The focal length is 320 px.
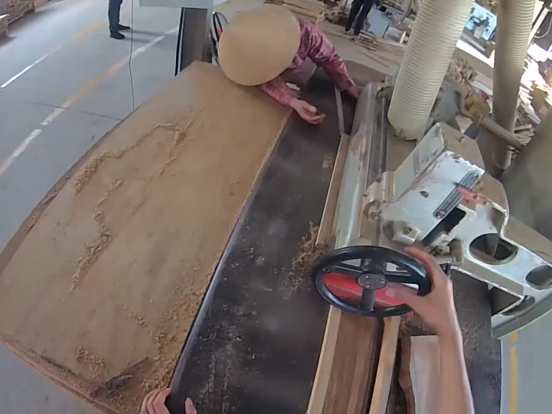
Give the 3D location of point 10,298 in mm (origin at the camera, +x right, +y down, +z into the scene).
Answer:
(-641, 186, 535)

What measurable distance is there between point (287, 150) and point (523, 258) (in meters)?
0.803

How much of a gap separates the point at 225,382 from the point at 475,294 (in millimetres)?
789

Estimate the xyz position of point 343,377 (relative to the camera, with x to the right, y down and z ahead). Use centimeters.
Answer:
(14.5, 36.2, 59.9)

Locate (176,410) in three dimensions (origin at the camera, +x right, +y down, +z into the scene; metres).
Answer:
(-0.200, 0.387, 0.502)

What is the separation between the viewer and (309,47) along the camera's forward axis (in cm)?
130.8

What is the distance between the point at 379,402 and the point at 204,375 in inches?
14.62

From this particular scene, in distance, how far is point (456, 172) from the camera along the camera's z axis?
52.4cm

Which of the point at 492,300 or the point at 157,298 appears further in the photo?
the point at 492,300

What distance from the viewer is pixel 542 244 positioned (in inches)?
25.88

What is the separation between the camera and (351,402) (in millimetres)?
560

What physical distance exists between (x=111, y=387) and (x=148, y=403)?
100 millimetres

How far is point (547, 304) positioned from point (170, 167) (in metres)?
1.304

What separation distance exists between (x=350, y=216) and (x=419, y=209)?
0.172m

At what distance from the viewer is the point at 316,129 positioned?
1.153 meters

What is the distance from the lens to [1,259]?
60.2 centimetres

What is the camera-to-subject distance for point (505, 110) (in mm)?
909

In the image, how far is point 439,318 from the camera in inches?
17.73

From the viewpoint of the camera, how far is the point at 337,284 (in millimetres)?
697

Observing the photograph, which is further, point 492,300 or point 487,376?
point 492,300
